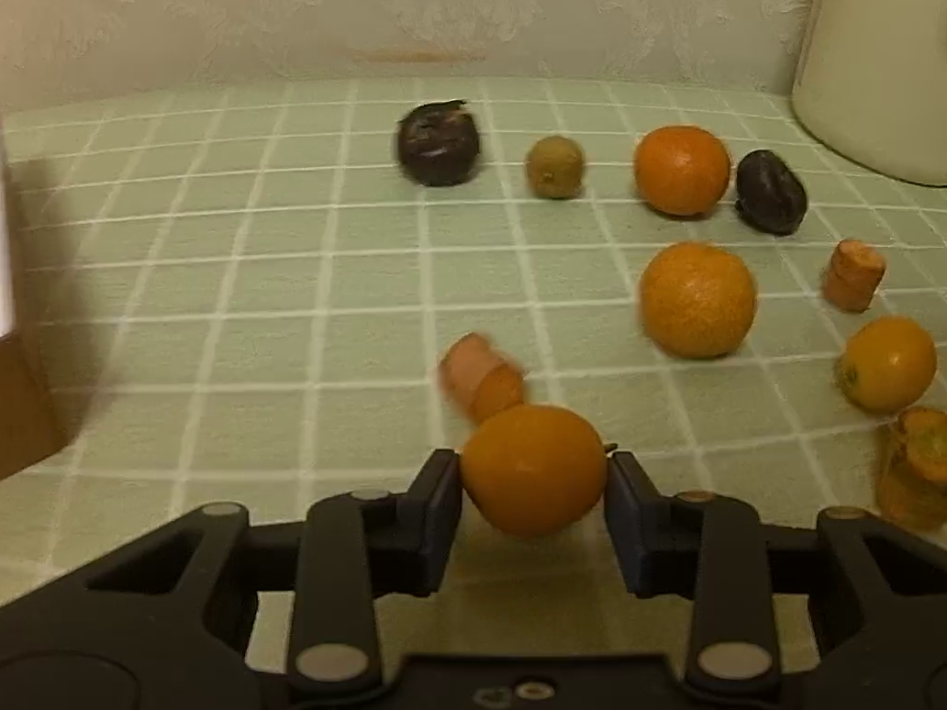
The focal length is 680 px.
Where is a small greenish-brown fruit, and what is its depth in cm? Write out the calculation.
Pixel: (554, 160)
Opposite edges: (555, 136), (555, 198)
Size in the image = 198 − 136 = 62 px
Actual size ≈ 2.7 cm
Depth = focal length × actual size / size in the image = 680 × 2.7 / 62 = 29.6 cm
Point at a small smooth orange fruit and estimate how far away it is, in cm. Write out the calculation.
Pixel: (534, 471)
Opposite edges: (472, 499), (598, 436)
Size in the image = √((598 − 472)² + (499 − 436)²) = 141 px
Actual size ≈ 3.0 cm
Depth = focal length × actual size / size in the image = 680 × 3.0 / 141 = 14.5 cm
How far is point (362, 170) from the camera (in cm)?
30.2
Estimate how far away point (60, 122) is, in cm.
32.8
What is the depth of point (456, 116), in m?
0.29
